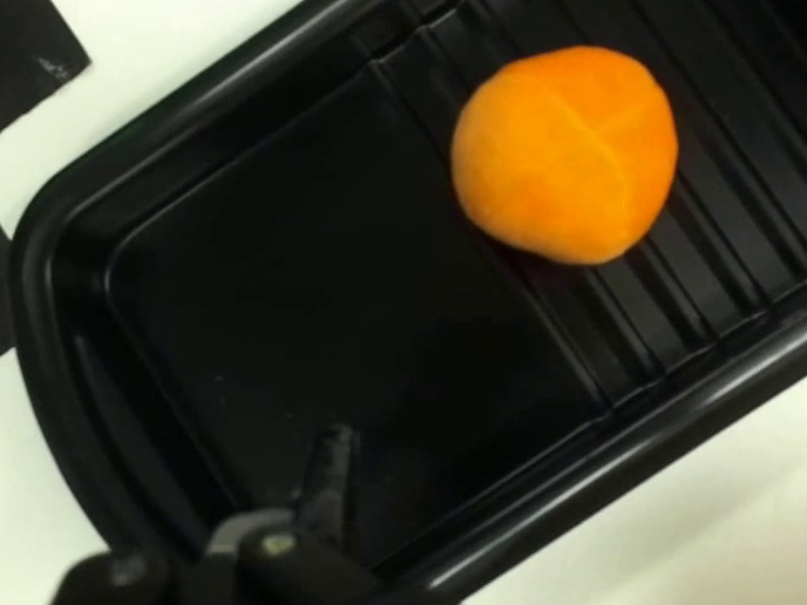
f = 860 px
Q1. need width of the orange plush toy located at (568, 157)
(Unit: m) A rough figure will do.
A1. 0.06 m or so.

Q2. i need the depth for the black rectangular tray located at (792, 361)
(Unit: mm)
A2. Maybe 218 mm.

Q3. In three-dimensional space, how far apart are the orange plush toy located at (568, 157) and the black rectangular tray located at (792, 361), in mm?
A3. ~78 mm

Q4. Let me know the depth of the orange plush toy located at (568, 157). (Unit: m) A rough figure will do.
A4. Roughly 0.20 m from the viewpoint.

